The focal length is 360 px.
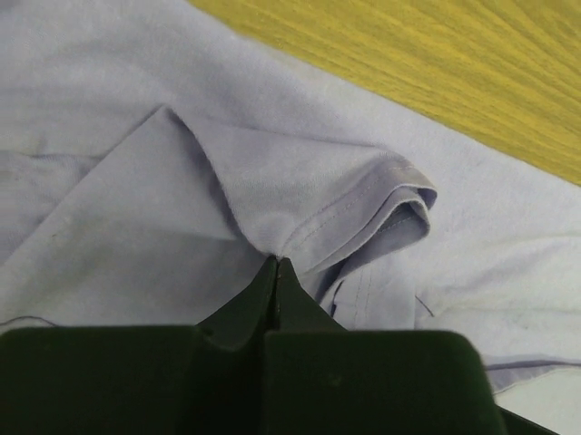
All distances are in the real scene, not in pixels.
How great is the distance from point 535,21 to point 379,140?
0.12m

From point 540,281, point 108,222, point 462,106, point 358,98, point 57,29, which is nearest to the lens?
point 57,29

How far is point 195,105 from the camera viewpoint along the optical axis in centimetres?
13.5

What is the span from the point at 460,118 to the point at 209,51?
0.14m

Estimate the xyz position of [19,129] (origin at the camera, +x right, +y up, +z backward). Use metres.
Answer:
(-0.089, 0.030, -0.114)

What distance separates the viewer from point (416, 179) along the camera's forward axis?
0.16 meters

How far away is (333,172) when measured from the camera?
160 millimetres

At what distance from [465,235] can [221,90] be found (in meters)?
0.16

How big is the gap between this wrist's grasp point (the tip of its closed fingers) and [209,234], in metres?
0.03

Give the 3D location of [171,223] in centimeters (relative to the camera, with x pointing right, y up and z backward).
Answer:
(-4.9, 0.0, -14.2)

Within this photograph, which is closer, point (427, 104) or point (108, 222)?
point (108, 222)

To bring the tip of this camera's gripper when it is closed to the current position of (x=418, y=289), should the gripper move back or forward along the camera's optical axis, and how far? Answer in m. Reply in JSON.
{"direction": "forward", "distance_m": 0.057}

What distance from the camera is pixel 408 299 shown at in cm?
19.7

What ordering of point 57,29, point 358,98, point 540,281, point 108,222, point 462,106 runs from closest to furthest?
point 57,29 → point 108,222 → point 358,98 → point 462,106 → point 540,281

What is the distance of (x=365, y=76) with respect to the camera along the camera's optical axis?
16.4cm

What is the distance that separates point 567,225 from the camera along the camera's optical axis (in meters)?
0.24

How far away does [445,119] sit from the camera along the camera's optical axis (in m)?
0.19

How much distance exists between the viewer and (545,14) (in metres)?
0.20

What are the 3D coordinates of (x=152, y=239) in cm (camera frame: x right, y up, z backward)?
(-5.6, -0.7, -14.1)

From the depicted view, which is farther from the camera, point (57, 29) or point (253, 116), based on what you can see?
point (253, 116)

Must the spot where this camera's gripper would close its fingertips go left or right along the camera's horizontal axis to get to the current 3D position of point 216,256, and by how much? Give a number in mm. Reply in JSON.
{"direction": "left", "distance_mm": 28}

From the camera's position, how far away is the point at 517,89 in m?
0.20

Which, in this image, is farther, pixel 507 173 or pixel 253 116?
pixel 507 173

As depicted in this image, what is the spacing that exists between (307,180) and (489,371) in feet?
0.71

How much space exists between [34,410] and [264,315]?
61mm

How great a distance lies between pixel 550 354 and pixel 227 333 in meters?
0.31

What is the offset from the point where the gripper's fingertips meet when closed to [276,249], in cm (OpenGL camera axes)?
(-0.2, 0.4, -0.9)
